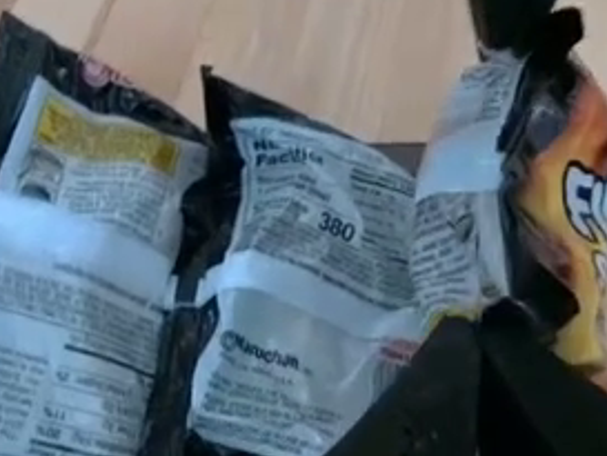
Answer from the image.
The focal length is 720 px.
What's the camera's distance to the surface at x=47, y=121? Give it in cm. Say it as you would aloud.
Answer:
Twenty centimetres.
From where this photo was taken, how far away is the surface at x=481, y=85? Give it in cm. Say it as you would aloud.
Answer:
Thirteen centimetres.
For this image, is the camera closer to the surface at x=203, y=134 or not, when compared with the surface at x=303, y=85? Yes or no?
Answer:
Yes.
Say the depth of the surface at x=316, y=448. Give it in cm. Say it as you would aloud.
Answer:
Eighteen centimetres.
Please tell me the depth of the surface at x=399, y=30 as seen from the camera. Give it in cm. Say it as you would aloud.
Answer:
Thirty-four centimetres.
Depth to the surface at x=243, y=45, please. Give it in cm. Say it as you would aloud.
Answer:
Thirty-five centimetres.
